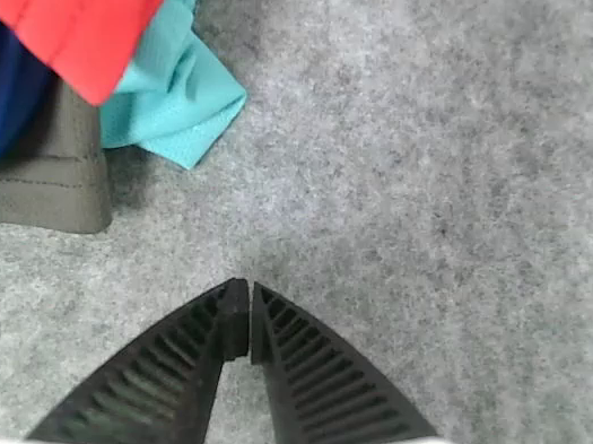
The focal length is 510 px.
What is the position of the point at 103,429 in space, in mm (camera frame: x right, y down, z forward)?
(-29, 31, 77)

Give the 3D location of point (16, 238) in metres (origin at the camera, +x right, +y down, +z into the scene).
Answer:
(-0.075, 0.005, 0.135)

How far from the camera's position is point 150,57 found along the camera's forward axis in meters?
0.109

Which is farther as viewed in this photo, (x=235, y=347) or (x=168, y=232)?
(x=168, y=232)

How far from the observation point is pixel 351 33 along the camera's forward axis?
0.470 feet

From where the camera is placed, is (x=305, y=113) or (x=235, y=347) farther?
(x=305, y=113)

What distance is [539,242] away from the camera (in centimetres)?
14.0

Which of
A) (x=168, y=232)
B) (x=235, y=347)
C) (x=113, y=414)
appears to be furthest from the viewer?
(x=168, y=232)

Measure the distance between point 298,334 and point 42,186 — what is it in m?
0.069

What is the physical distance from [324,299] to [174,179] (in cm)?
5.2

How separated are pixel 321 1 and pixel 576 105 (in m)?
0.077

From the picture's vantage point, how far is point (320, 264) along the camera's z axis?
13.7cm

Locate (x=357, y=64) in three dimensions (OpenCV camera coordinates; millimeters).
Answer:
(17, -44, 143)

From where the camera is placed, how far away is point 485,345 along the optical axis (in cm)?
13.6

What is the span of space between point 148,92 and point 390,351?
9.0 cm

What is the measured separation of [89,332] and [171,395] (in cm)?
5.9

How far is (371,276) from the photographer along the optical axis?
0.451 feet

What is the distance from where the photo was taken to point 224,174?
13.9 centimetres

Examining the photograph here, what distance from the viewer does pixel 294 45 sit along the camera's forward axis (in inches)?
5.61

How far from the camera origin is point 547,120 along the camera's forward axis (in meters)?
0.144

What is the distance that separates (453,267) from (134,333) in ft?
0.285

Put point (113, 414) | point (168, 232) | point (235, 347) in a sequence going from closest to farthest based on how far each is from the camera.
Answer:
point (113, 414) < point (235, 347) < point (168, 232)
